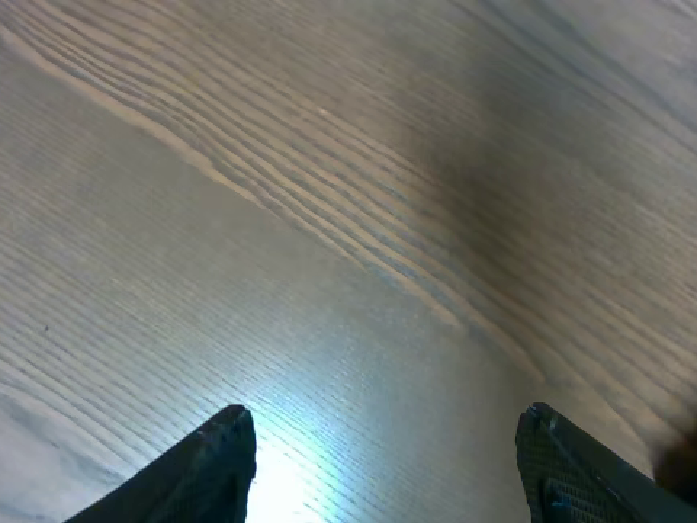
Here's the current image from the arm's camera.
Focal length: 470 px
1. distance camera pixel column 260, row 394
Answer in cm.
30.8
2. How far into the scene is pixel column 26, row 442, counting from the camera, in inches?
12.2
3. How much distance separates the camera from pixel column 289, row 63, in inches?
13.2
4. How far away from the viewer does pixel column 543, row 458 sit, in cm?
8.0
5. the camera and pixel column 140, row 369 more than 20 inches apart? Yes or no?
no
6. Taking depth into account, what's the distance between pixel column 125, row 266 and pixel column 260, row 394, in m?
0.122
